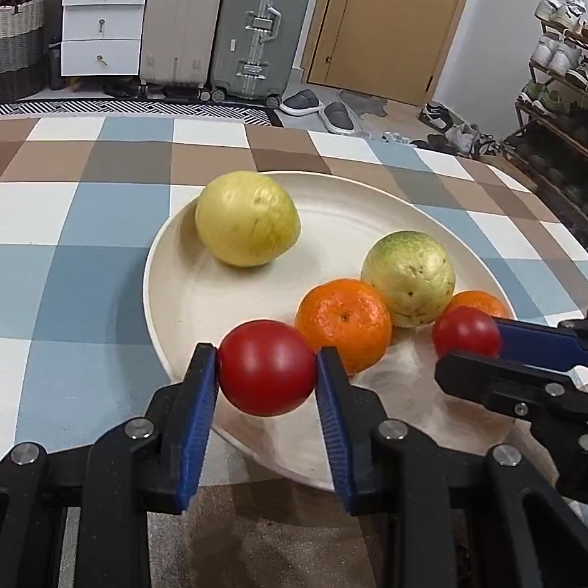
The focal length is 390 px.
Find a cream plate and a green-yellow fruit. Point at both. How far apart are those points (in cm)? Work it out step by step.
Cream plate: at (195, 297), depth ≈ 18.3 cm
Green-yellow fruit: at (247, 221), depth ≈ 17.4 cm
Gap in the image plane ≈ 4.4 cm
Depth gap = 18.3 - 17.4 = 0.9 cm
Straight-line distance = √(gap in the image plane² + depth gap²) = √(4.4² + 0.9²) = 4.5 cm
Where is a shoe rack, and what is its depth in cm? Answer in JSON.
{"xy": [549, 125], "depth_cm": 119.6}
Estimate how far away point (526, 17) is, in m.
1.377
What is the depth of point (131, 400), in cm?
14.2
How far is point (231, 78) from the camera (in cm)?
149.0
